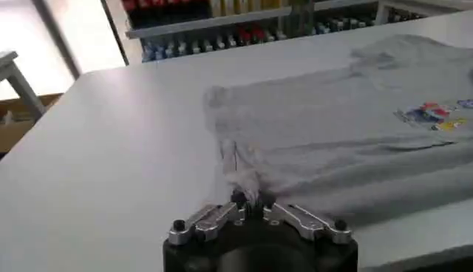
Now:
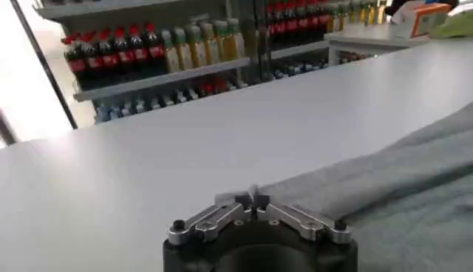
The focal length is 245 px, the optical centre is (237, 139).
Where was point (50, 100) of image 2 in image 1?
[104, 34]
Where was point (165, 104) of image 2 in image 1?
[205, 48]
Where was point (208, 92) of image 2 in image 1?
[246, 40]
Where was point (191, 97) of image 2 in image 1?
[229, 44]
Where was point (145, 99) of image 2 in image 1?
[187, 41]
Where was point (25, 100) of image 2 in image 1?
[84, 32]
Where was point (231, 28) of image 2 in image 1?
out of view
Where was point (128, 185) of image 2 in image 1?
[169, 109]
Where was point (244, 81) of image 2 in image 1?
[283, 32]
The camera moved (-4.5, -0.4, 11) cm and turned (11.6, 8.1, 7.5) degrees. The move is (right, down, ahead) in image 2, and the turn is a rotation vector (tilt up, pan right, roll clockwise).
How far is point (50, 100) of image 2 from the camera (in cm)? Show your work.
Same point in image 1: (104, 34)
Lens distortion: small
Corrected for the turn = (104, 34) rotated by (-11.6, -8.1, -7.5) degrees = (55, 102)
Parallax in x = 55 - 50 = 5 px, too small to triangulate
Depth ~ 169.1 cm
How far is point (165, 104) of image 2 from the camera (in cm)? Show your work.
Same point in image 1: (205, 48)
Lens distortion: small
Corrected for the turn = (205, 48) rotated by (-11.6, -8.1, -7.5) degrees = (163, 106)
Parallax in x = 163 - 165 = -2 px, too small to triangulate
Depth ~ 133.7 cm
